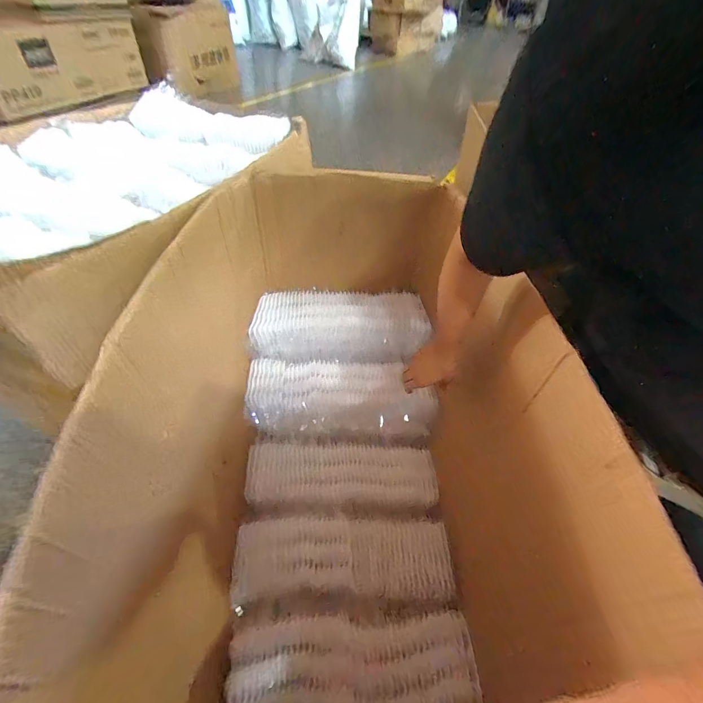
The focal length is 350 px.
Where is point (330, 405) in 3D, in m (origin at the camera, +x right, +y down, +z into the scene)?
(-0.048, 0.123, 0.781)

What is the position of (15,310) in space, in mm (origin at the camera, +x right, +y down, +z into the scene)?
(-409, -50, 421)

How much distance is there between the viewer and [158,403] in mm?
427

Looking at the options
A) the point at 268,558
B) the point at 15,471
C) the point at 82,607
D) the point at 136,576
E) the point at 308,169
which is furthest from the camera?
the point at 308,169

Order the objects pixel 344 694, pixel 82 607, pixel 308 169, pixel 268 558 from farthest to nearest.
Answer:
pixel 308 169 > pixel 268 558 > pixel 344 694 > pixel 82 607

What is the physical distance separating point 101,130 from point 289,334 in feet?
2.32

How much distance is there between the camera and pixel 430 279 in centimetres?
93.4

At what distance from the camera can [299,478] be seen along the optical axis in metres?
0.73

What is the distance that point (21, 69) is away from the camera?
1.72 m

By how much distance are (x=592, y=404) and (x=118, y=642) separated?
53.5 centimetres

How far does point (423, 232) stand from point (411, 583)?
74.3 cm

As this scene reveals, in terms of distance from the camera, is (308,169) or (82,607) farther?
(308,169)

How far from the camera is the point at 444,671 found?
0.52 metres

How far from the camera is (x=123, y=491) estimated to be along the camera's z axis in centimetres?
34.6

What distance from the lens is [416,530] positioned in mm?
676

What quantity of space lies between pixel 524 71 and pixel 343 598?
731 millimetres

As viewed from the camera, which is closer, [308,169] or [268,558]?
[268,558]

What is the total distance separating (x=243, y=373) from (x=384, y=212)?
489 mm

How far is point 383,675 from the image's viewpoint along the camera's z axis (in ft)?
1.72

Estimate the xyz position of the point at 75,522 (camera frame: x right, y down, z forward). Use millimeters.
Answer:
(-215, 133, 270)

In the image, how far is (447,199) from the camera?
0.76 meters

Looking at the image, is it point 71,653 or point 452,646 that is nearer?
point 71,653

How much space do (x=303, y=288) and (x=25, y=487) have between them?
75.9 centimetres
